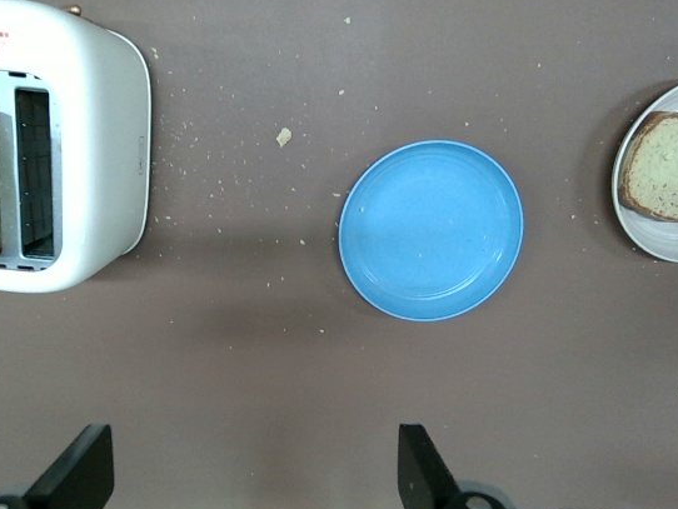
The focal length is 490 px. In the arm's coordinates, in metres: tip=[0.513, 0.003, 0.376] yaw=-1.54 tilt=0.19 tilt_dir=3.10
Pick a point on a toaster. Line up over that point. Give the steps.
Toaster: at (65, 83)
Where the gripper would land: (282, 210)
Gap right in the image ≈ -0.150 m
Gap up in the image ≈ 0.130 m
Image right, in the arm's axes = (cos(yaw), sin(yaw)) = (cos(-1.54), sin(-1.54)) = (0.031, -1.000)
Image up, in the arm's axes = (-sin(yaw), cos(yaw)) = (1.000, 0.031)
Move = gap right × image right + gap up × image up = -0.150 × (0.031, -1.000) + 0.130 × (1.000, 0.031) = (0.125, 0.154) m
Goal = tip + move = (0.513, 0.003) + (0.125, 0.154) = (0.638, 0.157) m
Distance to move = √(0.125² + 0.154²) = 0.198 m
Lined up already (within 0.02 m)? 0.198 ≥ 0.02, so no
